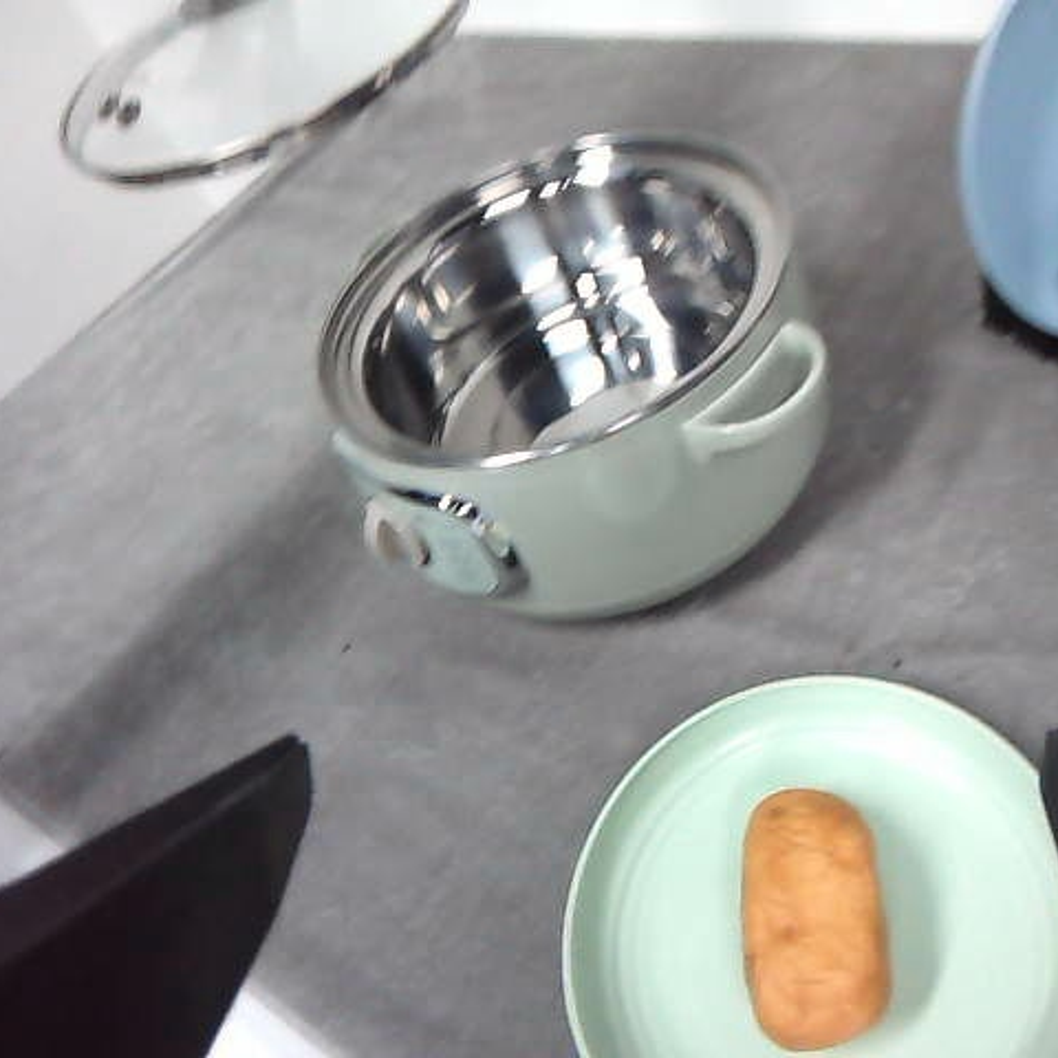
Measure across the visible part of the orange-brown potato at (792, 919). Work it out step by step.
Real span ≈ 5.1 cm
Edge pixels: (740, 924), (883, 913)
Span in pixels = sqrt((883 - 740)^2 + (924 - 913)^2) = 143 px
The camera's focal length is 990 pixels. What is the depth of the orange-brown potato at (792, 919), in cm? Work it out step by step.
Depth = focal length * real span / span in pixels = 990 * 5.1 / 143 = 35.3 cm
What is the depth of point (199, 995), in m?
0.097
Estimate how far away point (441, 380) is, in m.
0.548
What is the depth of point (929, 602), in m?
0.476
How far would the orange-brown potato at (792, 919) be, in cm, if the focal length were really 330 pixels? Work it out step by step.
Depth = focal length * real span / span in pixels = 330 * 5.1 / 143 = 11.8 cm
